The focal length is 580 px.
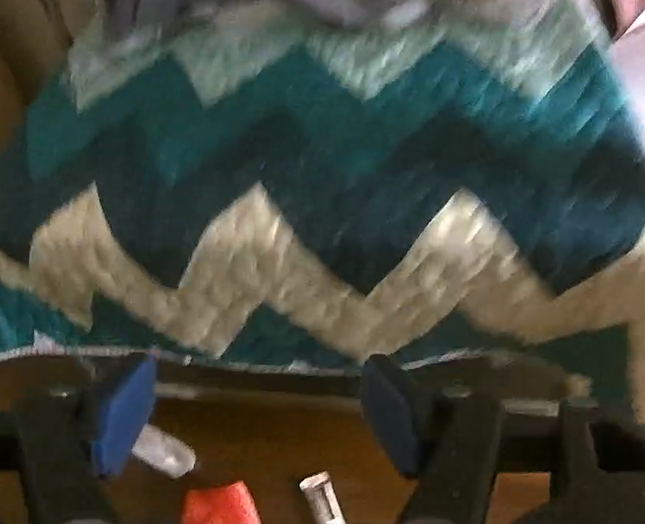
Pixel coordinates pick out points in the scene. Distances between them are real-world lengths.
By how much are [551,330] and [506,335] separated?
0.128 ft

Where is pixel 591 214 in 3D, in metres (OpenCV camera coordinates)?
(0.186, -0.030, 0.369)

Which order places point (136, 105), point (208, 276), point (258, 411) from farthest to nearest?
point (258, 411) > point (136, 105) > point (208, 276)

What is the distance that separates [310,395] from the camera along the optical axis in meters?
0.63

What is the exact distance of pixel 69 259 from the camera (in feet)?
1.46

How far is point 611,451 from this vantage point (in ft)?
0.26

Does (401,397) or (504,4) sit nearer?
(401,397)

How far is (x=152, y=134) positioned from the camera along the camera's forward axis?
50.0 cm

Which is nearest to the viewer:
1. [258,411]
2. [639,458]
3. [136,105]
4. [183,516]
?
[639,458]

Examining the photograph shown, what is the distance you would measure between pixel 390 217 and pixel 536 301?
129 mm

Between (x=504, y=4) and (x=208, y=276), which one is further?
(x=504, y=4)

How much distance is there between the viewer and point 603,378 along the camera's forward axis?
462 millimetres

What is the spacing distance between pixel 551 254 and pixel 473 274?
0.186 feet

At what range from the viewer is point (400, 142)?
0.44 metres

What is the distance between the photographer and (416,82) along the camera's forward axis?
1.591 ft

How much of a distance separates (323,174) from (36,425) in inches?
14.47

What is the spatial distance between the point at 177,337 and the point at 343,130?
9.08 inches

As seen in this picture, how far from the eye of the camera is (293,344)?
49.4 cm

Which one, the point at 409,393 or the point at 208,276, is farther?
the point at 208,276

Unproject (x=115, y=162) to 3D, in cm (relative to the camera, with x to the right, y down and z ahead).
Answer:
(-18.0, -8.6, 48.2)

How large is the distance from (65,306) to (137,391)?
18.48 inches

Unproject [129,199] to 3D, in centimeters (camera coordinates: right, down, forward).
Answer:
(-15.5, -5.0, 44.9)

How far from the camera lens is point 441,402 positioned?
98 millimetres
